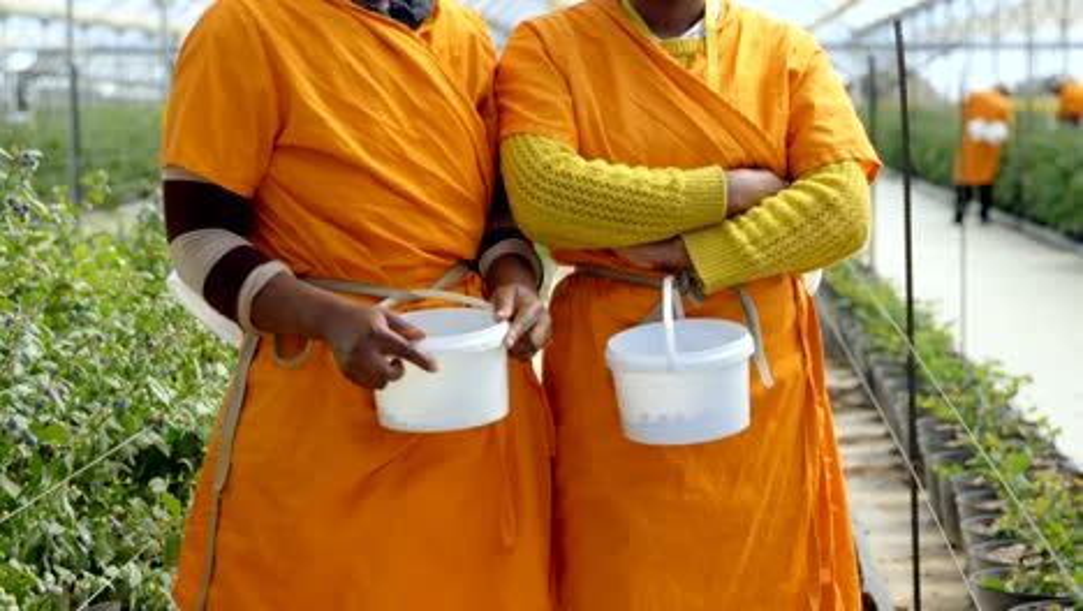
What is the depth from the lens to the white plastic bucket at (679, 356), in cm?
233.4
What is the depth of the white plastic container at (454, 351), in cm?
222.7
